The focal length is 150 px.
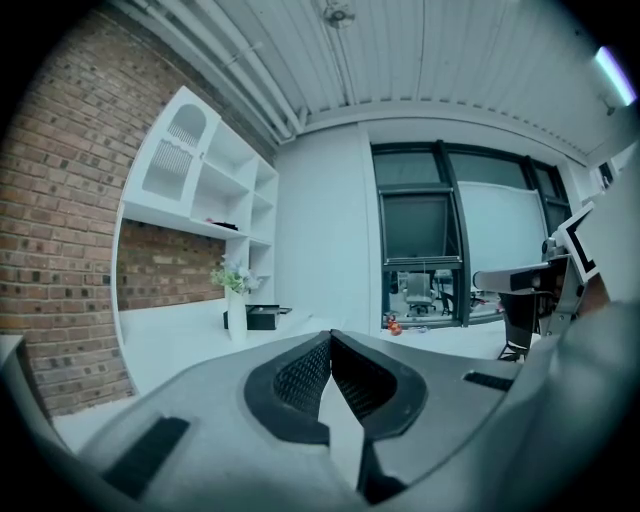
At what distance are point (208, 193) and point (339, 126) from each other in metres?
1.595

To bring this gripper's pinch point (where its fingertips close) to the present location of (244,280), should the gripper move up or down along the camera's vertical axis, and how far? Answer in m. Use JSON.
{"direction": "down", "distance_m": 0.034}

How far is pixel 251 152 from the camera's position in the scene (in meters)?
0.910

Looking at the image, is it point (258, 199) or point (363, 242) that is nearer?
point (258, 199)

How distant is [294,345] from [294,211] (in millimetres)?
1524

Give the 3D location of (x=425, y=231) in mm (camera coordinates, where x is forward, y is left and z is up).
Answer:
(1431, -1086, 268)

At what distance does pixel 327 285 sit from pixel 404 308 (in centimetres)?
92.7

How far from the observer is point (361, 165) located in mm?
1335

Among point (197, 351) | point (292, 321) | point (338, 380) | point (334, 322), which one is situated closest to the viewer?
point (338, 380)

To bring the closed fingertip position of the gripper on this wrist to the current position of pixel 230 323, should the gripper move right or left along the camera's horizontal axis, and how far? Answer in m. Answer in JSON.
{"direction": "left", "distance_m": 0.355}

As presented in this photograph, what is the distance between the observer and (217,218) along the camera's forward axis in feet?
2.964

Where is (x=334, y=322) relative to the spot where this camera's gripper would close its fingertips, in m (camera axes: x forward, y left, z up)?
(0.825, -0.061, -0.376)

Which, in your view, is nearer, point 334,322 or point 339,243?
point 334,322

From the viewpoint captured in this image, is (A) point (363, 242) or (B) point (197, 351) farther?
(A) point (363, 242)

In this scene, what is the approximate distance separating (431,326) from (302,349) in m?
1.758

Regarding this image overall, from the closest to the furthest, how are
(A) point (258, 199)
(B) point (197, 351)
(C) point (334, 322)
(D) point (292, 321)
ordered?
1. (B) point (197, 351)
2. (D) point (292, 321)
3. (C) point (334, 322)
4. (A) point (258, 199)

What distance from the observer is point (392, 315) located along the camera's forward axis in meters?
1.521

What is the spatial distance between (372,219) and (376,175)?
31.28 inches

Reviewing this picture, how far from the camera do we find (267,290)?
1138 millimetres

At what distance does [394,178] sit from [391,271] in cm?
110.5

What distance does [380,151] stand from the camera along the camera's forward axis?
1.629m

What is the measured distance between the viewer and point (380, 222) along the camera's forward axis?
4.730 ft

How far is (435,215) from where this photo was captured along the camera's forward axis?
1403mm

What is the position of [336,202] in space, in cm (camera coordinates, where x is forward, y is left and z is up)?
(137.3, -11.9, 50.9)

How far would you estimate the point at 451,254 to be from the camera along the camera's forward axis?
133.6cm

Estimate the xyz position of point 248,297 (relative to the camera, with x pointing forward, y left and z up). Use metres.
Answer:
(1.180, 0.637, -0.348)

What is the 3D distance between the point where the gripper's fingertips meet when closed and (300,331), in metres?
0.771
